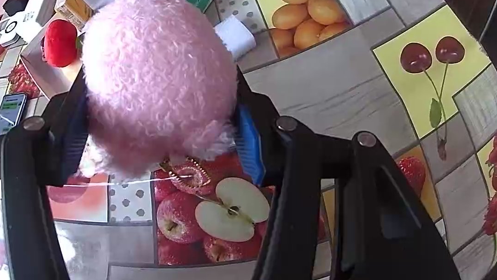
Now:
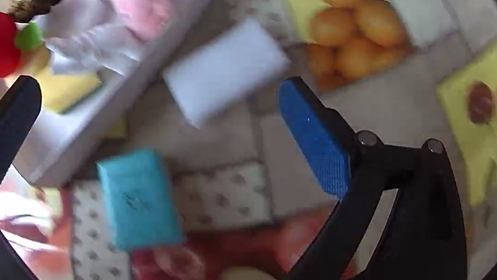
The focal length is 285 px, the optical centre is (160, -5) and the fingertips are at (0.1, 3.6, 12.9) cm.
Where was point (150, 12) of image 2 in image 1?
[166, 15]
